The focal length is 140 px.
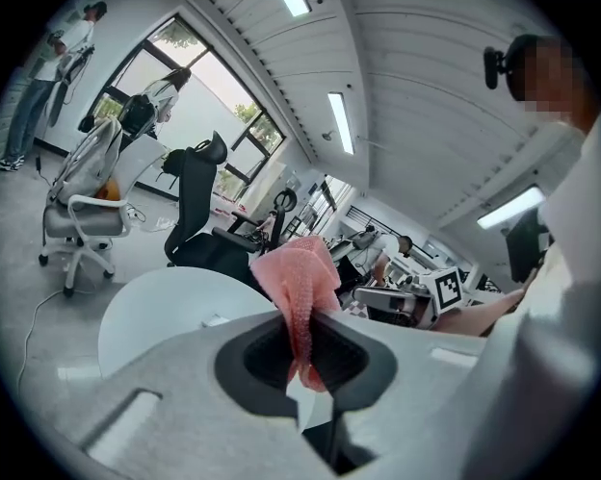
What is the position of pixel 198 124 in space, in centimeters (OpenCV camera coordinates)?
(-181.1, -205.9, 186.1)

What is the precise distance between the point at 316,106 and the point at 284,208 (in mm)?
2620

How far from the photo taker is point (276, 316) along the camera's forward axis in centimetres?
8.9

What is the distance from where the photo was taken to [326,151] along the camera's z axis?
11.021ft

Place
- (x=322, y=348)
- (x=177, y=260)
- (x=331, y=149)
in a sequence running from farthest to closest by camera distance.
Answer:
(x=331, y=149) → (x=177, y=260) → (x=322, y=348)

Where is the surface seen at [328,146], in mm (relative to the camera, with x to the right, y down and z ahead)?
(686, -2264, 3131)

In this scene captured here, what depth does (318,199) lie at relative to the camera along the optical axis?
14.222 feet

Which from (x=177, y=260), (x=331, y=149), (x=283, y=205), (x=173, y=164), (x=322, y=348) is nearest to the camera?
(x=322, y=348)

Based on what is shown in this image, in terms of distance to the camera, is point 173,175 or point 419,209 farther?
point 419,209

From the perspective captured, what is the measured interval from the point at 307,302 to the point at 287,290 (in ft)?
0.053

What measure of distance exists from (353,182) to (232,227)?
3464 mm

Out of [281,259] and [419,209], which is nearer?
[281,259]

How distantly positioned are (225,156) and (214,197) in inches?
84.84

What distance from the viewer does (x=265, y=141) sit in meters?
3.053

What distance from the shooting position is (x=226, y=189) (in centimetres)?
308.4

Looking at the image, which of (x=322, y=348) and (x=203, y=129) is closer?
(x=322, y=348)

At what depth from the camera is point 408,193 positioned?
2.579 m

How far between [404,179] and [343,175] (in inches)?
66.73

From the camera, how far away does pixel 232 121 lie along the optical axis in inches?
88.68

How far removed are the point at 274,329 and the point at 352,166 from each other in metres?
3.906

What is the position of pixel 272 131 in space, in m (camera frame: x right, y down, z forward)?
(-0.685, -2.624, 2.991)

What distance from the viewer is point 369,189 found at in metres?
3.477

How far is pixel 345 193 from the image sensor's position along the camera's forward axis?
418.4 cm
